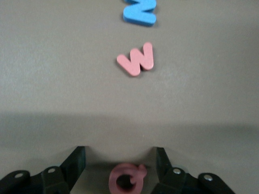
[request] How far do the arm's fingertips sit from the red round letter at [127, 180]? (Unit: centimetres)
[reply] approx. 2.8 cm
